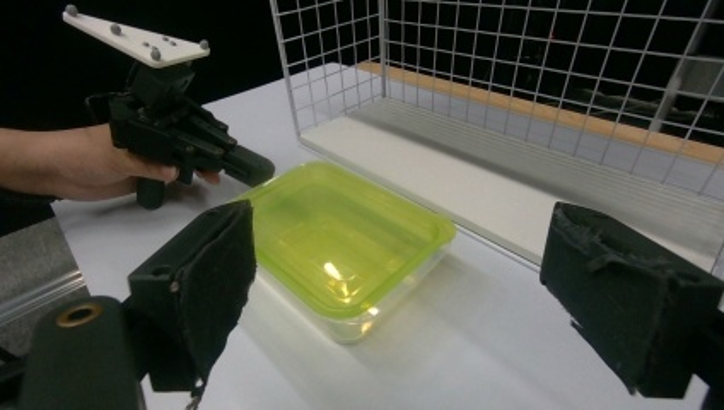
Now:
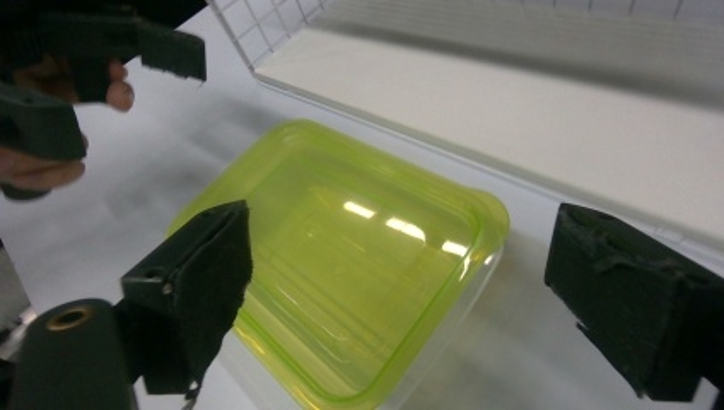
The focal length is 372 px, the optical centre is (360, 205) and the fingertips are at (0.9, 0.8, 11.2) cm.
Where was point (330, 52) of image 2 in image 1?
[361, 135]
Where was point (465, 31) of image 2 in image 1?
[461, 143]
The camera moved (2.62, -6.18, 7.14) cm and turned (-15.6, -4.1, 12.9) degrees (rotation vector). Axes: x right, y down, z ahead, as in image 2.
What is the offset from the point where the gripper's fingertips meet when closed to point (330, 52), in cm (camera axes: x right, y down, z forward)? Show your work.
In image 1: (361, 135)
Lens distortion: small
Without the rotation = (361, 135) rotated by (15.6, 4.1, -12.9) degrees = (360, 21)
Parallax in y = 21 - 52 = -31 px
Pixels from centre = 21 - 205 = -184 px
Depth = (focal length · move down - pixels from centre · move ahead) / parallax = (372 · (-6.18) - (-184) · 7.14) / (-31) = (-2298.96 - (-1313.76)) / (-31) = -985.2 / (-31) = 31.8 cm
Right of the camera ≈ -2.6 cm
Down from the camera ≈ -13.3 cm
From the fingertips = (right, down, depth) - fingertips = (-2.6, -13.3, 31.8) - (0.9, 0.8, 11.2) = (-3.5, -14.1, 20.6) cm
If I closed now, would that point be between the fingertips? no
